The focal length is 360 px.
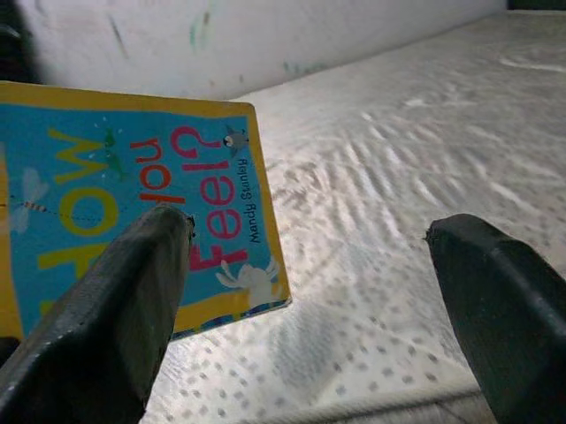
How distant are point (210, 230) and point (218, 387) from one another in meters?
0.170

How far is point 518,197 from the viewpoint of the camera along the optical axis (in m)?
0.434

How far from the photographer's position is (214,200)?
26.3 centimetres

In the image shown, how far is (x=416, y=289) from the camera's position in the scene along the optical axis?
36.1cm

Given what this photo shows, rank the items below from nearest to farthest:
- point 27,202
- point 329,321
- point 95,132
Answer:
1. point 27,202
2. point 95,132
3. point 329,321

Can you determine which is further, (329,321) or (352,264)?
(352,264)

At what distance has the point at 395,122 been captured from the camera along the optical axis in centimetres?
74.2

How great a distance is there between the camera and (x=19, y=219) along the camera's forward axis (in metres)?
0.198

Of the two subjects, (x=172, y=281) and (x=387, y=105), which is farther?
(x=387, y=105)

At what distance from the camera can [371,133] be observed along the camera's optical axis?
2.385ft

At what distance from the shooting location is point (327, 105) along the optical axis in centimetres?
97.2

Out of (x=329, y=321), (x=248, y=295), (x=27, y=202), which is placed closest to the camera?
(x=27, y=202)

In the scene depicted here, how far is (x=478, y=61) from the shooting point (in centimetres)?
92.8

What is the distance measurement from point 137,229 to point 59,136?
175mm

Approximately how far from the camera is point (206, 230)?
0.836 feet

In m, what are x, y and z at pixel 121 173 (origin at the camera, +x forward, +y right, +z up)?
(0.231, -0.104, 0.022)

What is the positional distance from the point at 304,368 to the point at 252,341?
2.66 inches

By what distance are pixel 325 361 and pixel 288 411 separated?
52 mm

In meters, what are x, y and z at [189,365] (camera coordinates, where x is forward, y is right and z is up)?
(0.367, -0.095, -0.159)

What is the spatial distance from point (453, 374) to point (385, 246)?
169 millimetres

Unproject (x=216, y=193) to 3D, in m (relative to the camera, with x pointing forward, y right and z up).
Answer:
(0.264, -0.049, 0.011)

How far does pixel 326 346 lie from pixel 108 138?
0.254 m

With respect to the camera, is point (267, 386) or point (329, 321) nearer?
point (267, 386)
